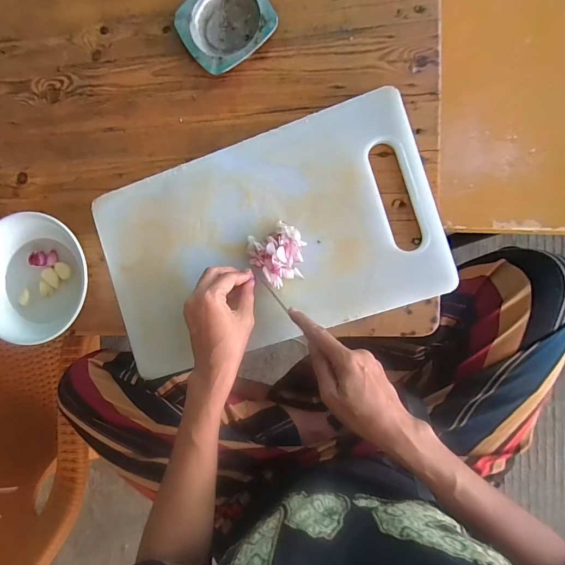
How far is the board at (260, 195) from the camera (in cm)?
43.5
